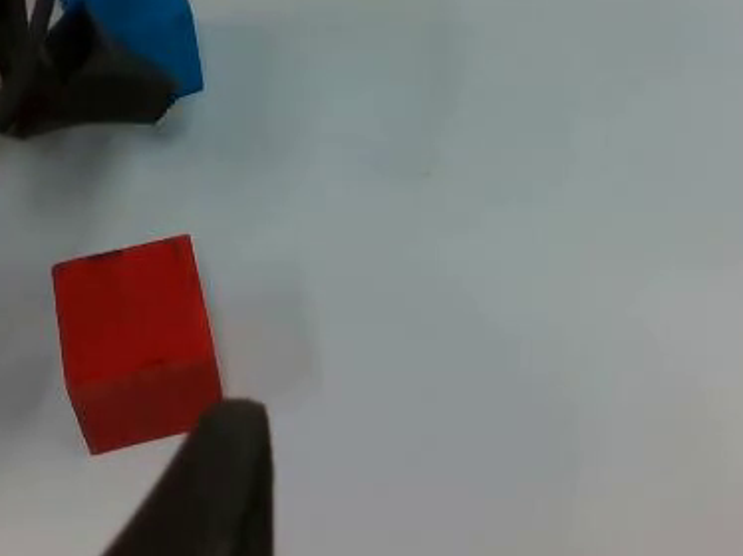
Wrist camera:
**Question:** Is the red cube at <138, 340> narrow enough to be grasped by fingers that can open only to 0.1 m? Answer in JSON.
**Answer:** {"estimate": true}

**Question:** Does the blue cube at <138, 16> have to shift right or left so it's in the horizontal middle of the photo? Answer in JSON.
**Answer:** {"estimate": "right"}

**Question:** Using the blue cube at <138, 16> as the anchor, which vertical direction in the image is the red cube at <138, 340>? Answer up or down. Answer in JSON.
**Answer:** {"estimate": "down"}

